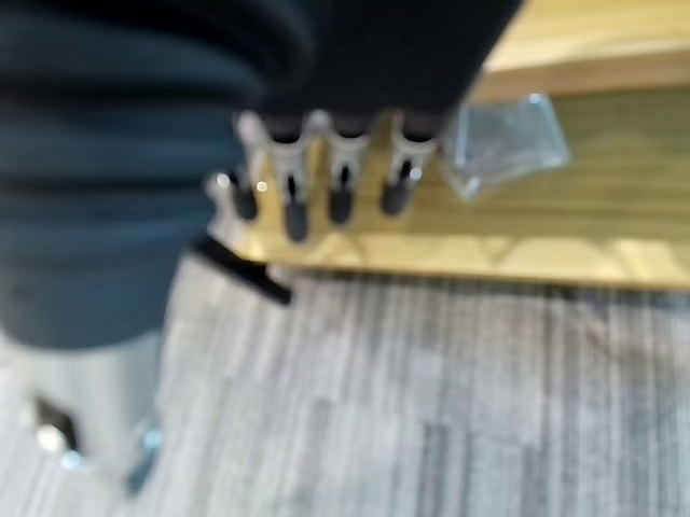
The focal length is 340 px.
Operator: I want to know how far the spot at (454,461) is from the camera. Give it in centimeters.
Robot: Roughly 31.4 cm.
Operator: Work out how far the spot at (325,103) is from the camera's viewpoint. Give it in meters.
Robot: Its depth is about 0.082 m.
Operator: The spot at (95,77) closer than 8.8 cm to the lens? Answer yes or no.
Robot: yes
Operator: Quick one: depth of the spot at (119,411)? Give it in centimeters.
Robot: Estimated at 10.5 cm.
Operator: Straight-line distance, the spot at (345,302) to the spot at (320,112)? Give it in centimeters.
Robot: Approximately 33.1 cm.
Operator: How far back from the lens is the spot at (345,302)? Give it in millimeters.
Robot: I'd say 408 mm.
